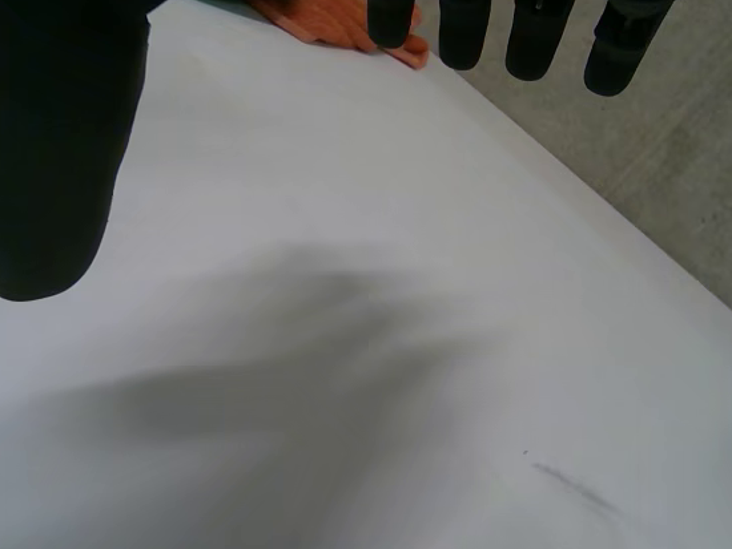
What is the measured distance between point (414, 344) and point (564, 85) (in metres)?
0.62

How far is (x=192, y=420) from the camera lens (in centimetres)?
15.9

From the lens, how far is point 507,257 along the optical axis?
362 mm

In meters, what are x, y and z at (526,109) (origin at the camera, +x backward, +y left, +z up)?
(-0.763, -0.236, 0.244)

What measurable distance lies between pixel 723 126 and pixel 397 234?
1.680 ft

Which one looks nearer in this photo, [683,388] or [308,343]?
[308,343]

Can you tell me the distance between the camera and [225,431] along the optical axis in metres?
0.16

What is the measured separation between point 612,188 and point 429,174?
1.309 ft

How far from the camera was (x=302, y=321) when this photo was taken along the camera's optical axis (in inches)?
8.44

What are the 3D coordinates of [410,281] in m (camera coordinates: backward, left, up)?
(-0.276, -0.023, -0.003)

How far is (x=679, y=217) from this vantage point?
2.084 ft

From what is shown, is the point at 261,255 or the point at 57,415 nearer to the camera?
the point at 57,415

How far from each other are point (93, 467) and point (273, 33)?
434 millimetres

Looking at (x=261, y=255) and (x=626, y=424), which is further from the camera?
(x=626, y=424)

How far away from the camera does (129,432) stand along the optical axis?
0.485ft

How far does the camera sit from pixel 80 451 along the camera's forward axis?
138 mm

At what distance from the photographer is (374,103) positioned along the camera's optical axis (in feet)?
1.54

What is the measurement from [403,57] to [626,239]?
34.3cm

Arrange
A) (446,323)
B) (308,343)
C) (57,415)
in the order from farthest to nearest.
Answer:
(446,323) > (308,343) > (57,415)

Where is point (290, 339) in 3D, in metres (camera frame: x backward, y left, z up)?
(-0.204, 0.029, -0.025)

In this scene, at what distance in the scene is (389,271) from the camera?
27.3 cm

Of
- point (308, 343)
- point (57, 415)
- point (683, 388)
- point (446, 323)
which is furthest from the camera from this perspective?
point (683, 388)

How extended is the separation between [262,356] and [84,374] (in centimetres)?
5.9
